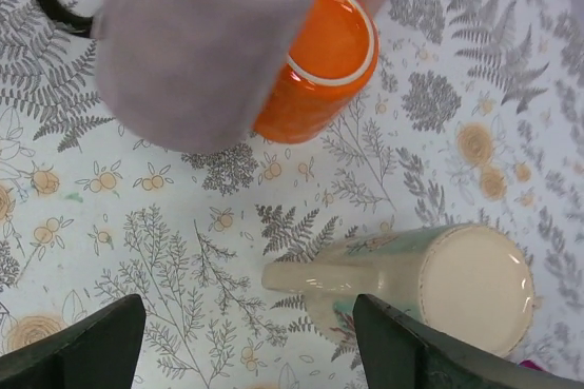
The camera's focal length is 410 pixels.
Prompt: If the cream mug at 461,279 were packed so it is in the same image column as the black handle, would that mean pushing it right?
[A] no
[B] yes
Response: [A]

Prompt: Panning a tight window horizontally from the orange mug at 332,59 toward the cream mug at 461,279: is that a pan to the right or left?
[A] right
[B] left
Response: [A]

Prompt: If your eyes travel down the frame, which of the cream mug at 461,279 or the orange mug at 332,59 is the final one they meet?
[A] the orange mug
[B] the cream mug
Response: [B]

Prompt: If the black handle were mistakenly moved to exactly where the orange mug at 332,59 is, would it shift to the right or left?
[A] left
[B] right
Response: [B]

